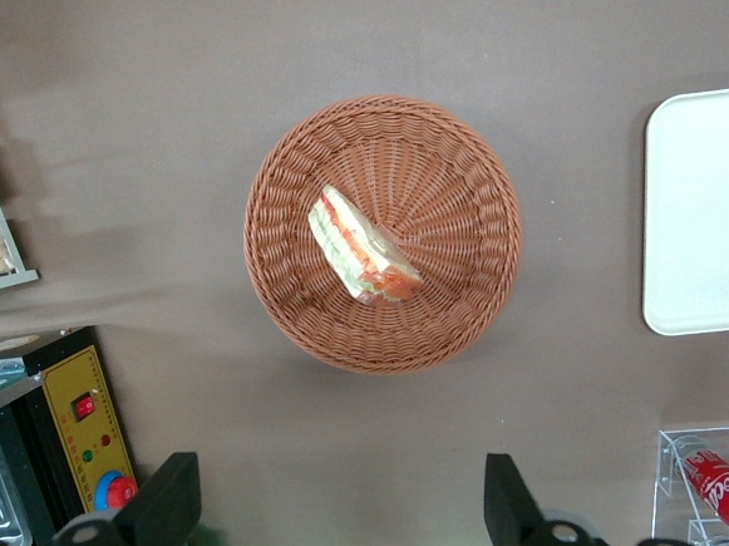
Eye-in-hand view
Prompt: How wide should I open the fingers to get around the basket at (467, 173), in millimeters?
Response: 292 millimeters

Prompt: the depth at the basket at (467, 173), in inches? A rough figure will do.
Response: 21 inches

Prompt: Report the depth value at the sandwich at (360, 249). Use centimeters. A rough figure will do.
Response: 46 centimeters

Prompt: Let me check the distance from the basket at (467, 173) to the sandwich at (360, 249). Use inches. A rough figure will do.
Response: 6 inches

